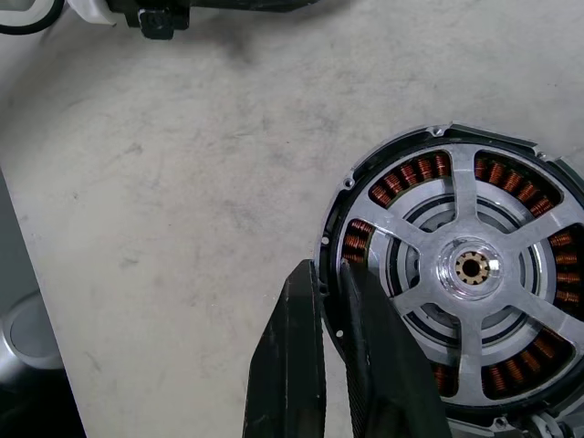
[INFO] range delta the spoked rotor located at column 469, row 265 minus pixel column 271, row 374: 2.9 centimetres
[INFO] range delta pixel column 336, row 82 minus the motor housing located at column 338, row 197: 7.8 centimetres
[INFO] range delta pixel column 120, row 245 minus pixel column 516, row 107: 3.9 centimetres
